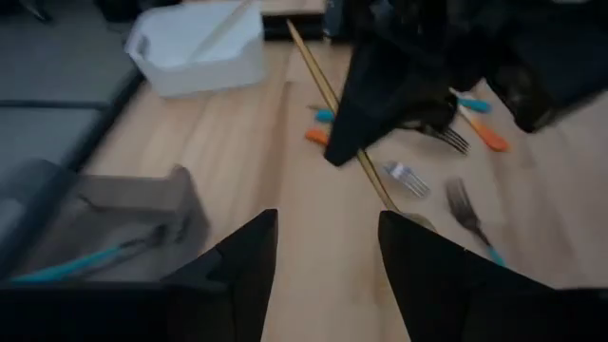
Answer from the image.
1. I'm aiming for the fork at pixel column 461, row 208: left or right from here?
right
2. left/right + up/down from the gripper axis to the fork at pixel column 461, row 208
right 15.4 centimeters / down 9.0 centimeters
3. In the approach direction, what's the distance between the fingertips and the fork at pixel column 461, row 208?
about 19.7 centimeters
